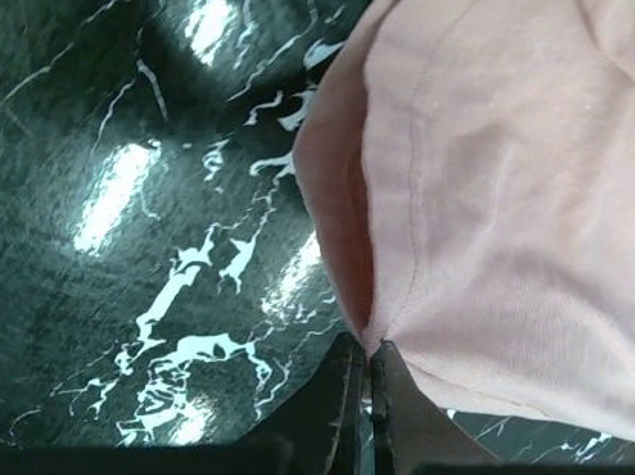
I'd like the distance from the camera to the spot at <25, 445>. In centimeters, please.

21.8 centimeters.

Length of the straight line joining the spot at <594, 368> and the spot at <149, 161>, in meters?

Approximately 0.247 meters.

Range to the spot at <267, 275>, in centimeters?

Somewhere near 21.5 centimeters.

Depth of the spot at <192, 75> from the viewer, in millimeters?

The depth is 171 millimeters.

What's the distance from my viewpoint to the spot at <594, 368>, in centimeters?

Close to 30.0 centimeters.

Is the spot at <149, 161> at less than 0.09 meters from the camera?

No

